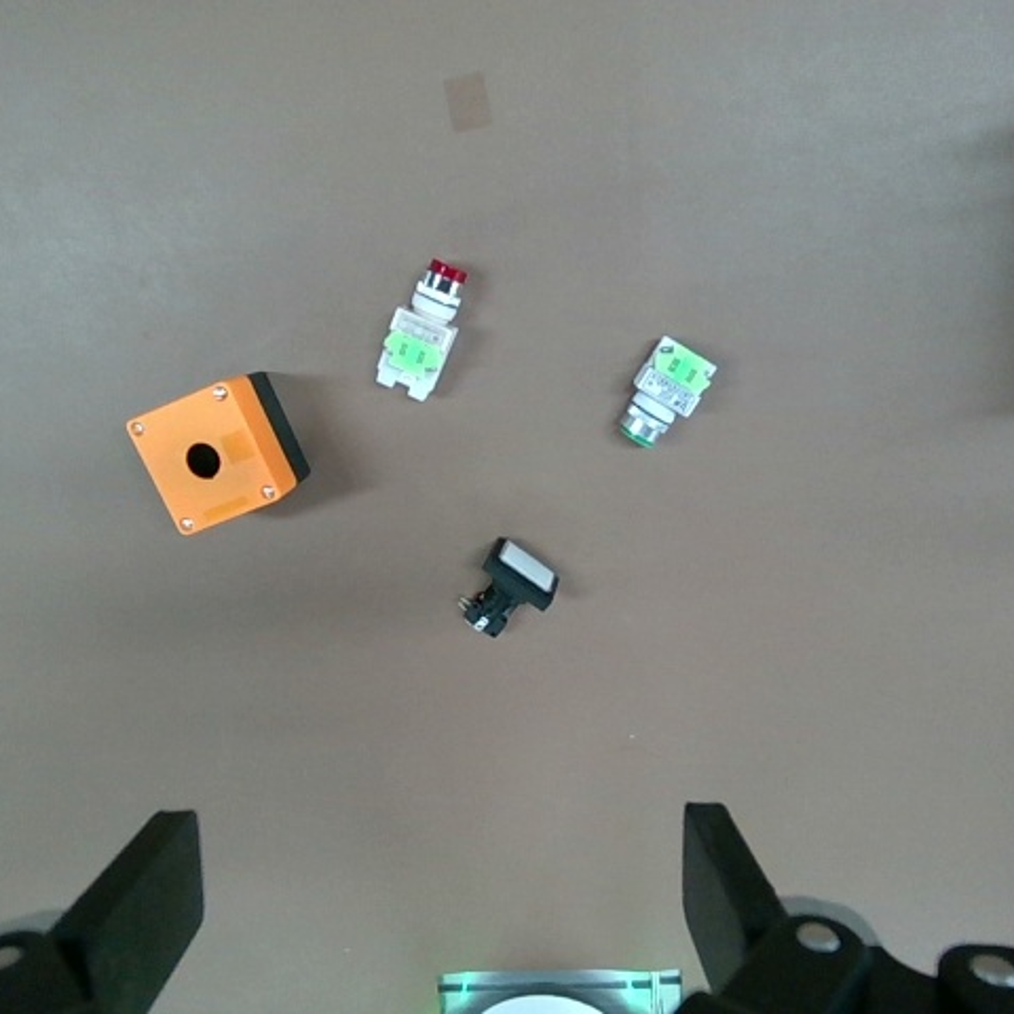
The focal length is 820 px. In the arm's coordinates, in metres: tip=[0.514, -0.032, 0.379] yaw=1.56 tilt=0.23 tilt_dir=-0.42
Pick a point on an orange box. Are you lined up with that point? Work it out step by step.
Orange box: at (222, 455)
Going straight down, the gripper lands at: (535, 438)
Offset right in the image ~ -0.182 m
Offset up in the image ~ 0.004 m
Image right, in the arm's axes = (cos(yaw), sin(yaw)) = (cos(1.56), sin(1.56)) = (0.011, 1.000)
Image up, in the arm's axes = (-sin(yaw), cos(yaw)) = (-1.000, 0.011)
Move = offset right * image right + offset up * image up = -0.182 * (0.011, 1.000) + 0.004 * (-1.000, 0.011) = (-0.006, -0.182) m
New position = tip + move = (0.514, -0.032) + (-0.006, -0.182) = (0.508, -0.214) m
Length of the move = sqrt((-0.006)**2 + (-0.182)**2) = 0.182 m
Lined up (within 0.02 m)? 0.182 >= 0.02, so no
